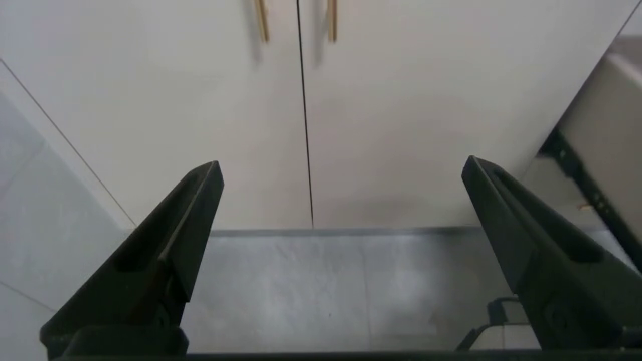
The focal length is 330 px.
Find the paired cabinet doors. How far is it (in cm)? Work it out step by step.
Location: (300, 110)
Edges: (48, 114), (561, 114)
Size in the image = 561 − 48 = 513 px
Physical size ≈ 75.7 cm
Depth = focal length × physical size ÷ size in the image = 330 × 75.7 ÷ 513 = 48.7 cm
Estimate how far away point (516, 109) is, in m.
0.477
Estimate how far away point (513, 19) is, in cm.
37.8
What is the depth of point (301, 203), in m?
0.640
